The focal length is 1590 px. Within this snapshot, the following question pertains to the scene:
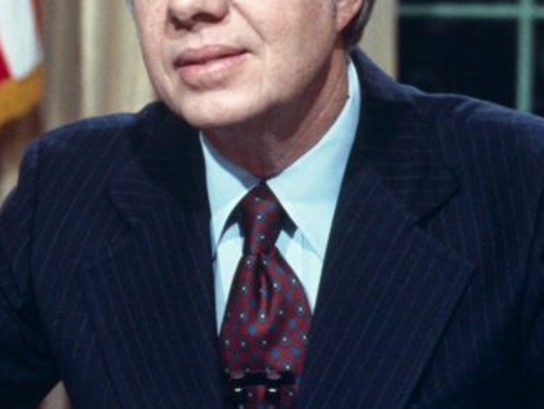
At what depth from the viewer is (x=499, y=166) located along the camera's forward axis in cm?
194

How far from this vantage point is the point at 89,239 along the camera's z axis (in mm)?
2026

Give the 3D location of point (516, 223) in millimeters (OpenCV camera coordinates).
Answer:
(289, 23, 1891)

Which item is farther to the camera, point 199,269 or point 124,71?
point 124,71

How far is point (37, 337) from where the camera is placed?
2.07 metres

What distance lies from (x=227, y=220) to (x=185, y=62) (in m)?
0.23

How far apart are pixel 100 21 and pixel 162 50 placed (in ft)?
6.13

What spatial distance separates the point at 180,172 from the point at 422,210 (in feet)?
1.08

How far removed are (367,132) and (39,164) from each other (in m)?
0.45

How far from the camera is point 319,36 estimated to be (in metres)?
1.93

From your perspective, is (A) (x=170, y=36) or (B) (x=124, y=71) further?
(B) (x=124, y=71)

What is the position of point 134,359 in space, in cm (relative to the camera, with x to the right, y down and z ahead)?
(-17, 19, 192)

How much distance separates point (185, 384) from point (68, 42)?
2.07m

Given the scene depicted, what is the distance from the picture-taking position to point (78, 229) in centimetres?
204

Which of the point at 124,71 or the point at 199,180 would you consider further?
the point at 124,71

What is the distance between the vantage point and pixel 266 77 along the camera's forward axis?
6.17ft

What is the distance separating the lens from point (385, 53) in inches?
144

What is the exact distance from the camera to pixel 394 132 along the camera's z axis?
6.58 feet

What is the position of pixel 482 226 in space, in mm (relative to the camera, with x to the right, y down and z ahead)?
(250, 26, 1896)

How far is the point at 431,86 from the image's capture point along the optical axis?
4.26 meters

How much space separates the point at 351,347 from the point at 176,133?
43 centimetres
